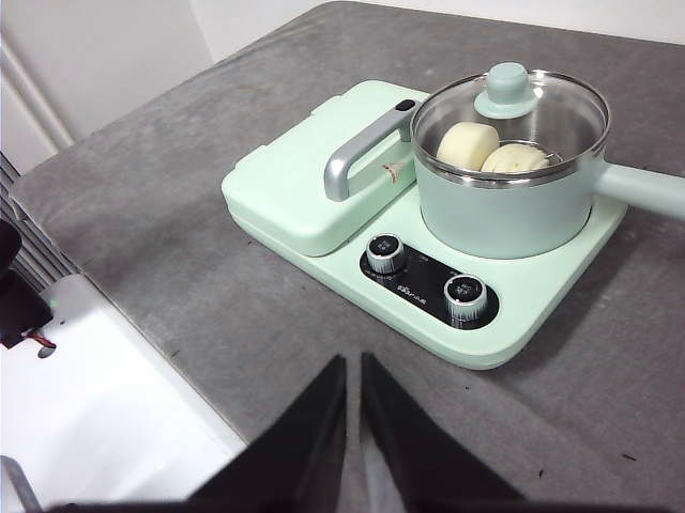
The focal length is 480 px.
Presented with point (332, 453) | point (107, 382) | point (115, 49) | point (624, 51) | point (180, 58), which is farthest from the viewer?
point (180, 58)

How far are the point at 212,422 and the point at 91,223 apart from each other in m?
0.392

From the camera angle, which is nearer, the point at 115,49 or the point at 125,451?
the point at 125,451

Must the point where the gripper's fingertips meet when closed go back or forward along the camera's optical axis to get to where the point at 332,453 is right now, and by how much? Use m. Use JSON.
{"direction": "back", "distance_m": 0.027}

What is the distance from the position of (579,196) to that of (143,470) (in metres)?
0.418

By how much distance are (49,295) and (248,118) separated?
0.398 metres

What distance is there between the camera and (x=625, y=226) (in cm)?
48.5

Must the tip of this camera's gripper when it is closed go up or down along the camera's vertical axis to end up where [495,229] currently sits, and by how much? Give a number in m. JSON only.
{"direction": "up", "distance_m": 0.051}

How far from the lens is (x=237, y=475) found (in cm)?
7.2

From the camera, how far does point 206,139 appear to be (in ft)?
2.540

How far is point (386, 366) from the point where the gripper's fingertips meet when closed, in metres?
0.314

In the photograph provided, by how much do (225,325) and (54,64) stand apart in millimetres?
1263

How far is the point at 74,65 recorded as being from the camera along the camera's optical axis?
1389 millimetres

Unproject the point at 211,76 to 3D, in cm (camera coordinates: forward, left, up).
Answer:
(94.2, 27.1, 34.8)

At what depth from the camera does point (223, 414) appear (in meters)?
0.428

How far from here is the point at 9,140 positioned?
1.354m

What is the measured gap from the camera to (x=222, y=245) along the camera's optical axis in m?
0.586

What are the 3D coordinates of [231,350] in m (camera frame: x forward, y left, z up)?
(0.474, 0.117, -0.093)

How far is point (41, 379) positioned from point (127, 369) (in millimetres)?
95

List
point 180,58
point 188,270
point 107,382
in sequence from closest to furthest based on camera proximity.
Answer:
1. point 107,382
2. point 188,270
3. point 180,58

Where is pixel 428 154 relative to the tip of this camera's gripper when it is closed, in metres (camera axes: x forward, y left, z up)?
(0.266, -0.062, 0.111)

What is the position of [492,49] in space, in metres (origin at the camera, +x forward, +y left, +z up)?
(0.795, -0.232, 0.337)

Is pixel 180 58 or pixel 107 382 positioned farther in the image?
pixel 180 58

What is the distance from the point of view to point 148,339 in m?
0.508

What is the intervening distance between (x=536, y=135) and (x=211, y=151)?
0.495 m

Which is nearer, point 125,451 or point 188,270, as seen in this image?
point 125,451

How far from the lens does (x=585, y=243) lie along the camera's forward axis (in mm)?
411
